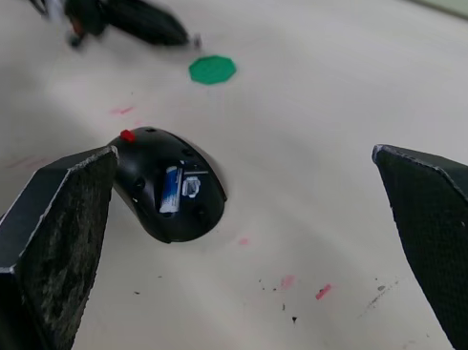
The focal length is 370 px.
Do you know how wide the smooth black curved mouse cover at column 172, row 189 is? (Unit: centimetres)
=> About 5.9 centimetres across.
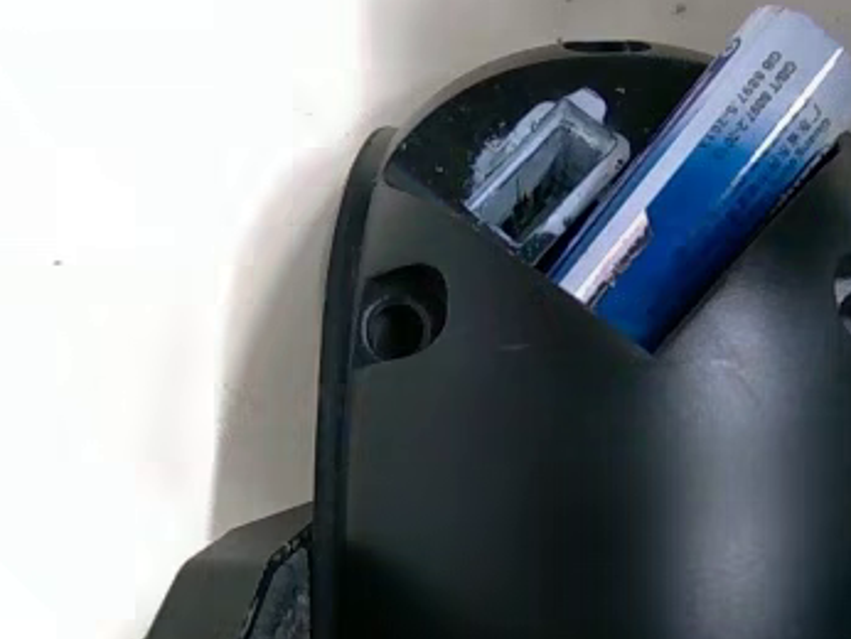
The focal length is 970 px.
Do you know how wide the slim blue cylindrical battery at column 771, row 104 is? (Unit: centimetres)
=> About 1.2 centimetres across.
